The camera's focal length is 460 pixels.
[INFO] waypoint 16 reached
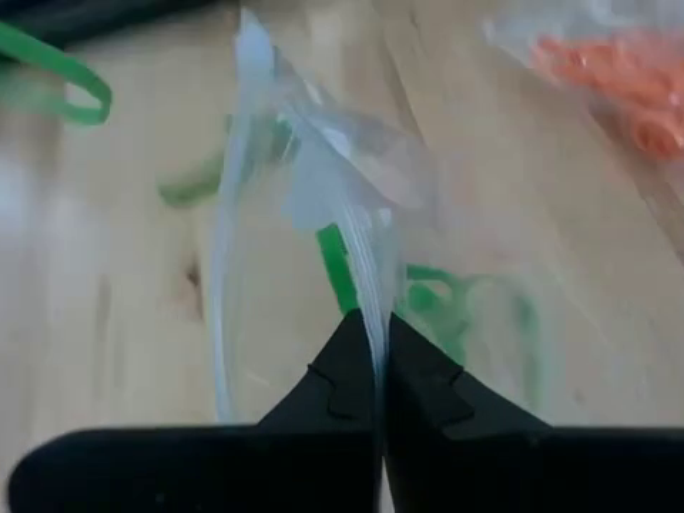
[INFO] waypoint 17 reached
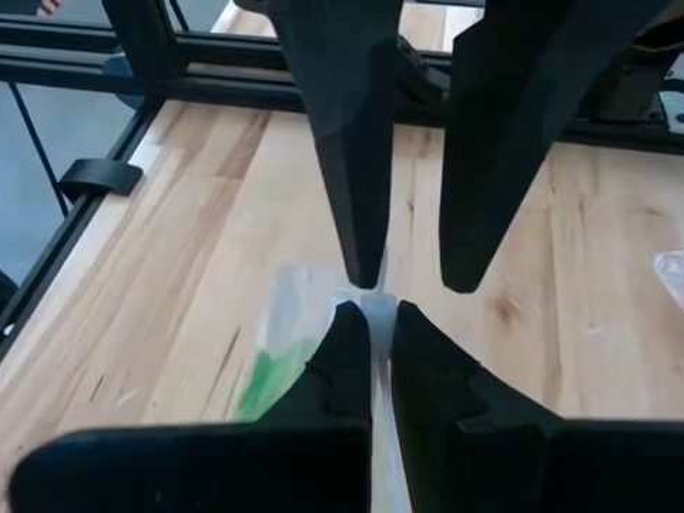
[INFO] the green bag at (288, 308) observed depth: 0.282 m
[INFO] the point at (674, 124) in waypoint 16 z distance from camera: 0.206 m
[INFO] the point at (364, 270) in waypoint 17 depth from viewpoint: 0.107 m
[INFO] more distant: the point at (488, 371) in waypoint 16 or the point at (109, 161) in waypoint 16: the point at (109, 161) in waypoint 16
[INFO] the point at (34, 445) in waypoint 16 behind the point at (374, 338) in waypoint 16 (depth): 0.124 m
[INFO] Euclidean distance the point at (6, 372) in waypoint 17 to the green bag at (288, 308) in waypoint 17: 0.166 m
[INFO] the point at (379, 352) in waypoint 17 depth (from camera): 0.092 m
